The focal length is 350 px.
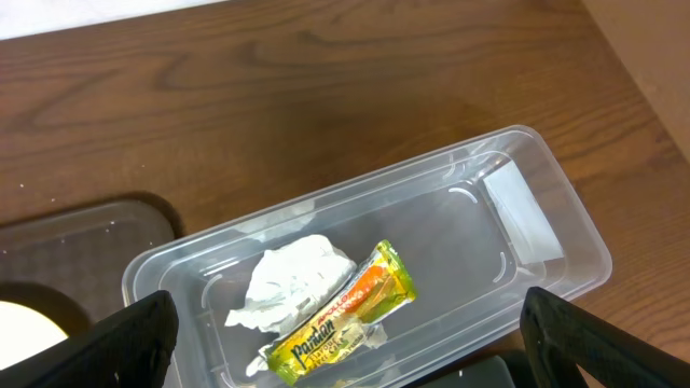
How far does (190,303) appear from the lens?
296 mm

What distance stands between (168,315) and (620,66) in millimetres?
558

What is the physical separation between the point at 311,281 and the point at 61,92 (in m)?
0.320

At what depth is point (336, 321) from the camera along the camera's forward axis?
0.280 m

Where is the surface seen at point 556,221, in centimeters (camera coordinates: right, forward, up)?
(17.2, 27.8, -2.3)

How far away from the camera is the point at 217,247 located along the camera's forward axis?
10.04 inches

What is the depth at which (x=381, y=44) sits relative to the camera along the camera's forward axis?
0.408m

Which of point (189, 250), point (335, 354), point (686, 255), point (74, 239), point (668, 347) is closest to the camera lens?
point (189, 250)

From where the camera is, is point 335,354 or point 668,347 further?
point 668,347

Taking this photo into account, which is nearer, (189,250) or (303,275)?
(189,250)

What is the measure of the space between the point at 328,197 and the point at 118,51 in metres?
0.300

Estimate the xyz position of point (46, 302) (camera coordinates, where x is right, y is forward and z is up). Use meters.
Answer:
(-0.249, 0.293, -0.093)

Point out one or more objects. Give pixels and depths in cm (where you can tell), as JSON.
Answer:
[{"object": "tissue", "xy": [292, 281], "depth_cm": 29.1}, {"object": "clear tub", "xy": [539, 217]}, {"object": "snack wrapper", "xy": [340, 317], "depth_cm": 28.0}]

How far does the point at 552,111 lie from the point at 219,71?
0.381 m

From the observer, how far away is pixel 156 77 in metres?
0.368

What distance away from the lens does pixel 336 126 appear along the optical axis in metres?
0.371

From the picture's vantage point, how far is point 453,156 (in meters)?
0.283

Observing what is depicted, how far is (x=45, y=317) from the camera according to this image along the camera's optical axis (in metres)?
0.271
